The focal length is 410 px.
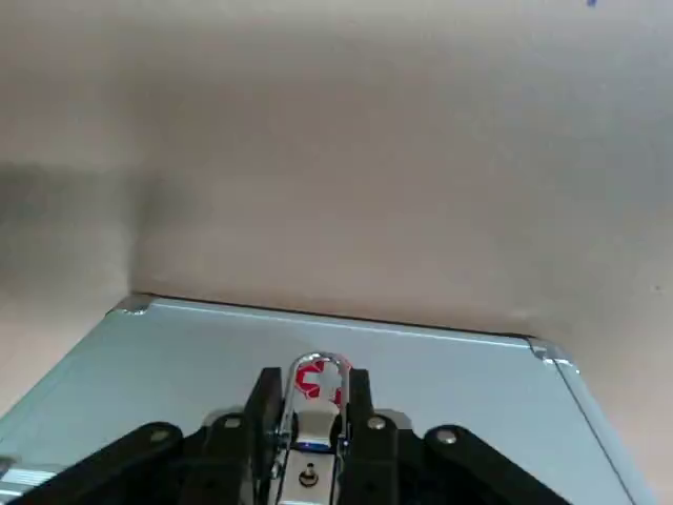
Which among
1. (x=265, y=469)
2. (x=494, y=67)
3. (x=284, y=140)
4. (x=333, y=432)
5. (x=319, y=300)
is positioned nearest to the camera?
(x=265, y=469)

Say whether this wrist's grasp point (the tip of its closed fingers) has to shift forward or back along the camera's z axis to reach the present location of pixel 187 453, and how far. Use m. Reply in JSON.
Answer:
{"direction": "back", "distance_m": 0.054}

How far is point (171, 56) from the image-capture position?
0.18 metres

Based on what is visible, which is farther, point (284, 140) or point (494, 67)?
point (284, 140)

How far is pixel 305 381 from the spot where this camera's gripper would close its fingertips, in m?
0.02

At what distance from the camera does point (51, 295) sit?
0.797 ft

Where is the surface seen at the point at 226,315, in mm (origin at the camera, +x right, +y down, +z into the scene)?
(-59, 30, 217)

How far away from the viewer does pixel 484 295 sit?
0.708 feet

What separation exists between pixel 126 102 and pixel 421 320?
7.20 inches

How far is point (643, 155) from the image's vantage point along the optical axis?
176mm

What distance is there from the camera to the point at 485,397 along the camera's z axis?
17.7 centimetres

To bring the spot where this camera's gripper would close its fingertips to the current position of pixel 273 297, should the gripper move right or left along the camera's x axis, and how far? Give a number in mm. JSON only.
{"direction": "left", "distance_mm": 28}

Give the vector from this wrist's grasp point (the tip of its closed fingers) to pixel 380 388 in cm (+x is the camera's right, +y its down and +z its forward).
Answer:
(2.6, 0.6, 2.1)

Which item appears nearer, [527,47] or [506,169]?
[527,47]

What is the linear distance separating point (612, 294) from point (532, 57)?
126 mm

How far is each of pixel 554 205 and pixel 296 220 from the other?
0.12m

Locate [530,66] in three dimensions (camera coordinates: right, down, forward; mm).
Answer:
(78, -78, 165)

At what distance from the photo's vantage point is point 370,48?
0.549 ft

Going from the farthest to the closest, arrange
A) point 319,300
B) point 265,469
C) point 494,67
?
point 319,300
point 494,67
point 265,469

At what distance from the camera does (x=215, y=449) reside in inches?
3.77

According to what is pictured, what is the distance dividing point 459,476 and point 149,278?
0.20m

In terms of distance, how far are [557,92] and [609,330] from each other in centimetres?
13.2

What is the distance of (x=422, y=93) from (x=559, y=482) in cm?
15.9

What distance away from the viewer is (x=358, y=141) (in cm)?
18.5

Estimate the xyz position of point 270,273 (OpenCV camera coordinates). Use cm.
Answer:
(-3.7, 0.8, 22.2)

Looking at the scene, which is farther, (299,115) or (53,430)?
(299,115)

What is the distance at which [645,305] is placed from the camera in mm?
210
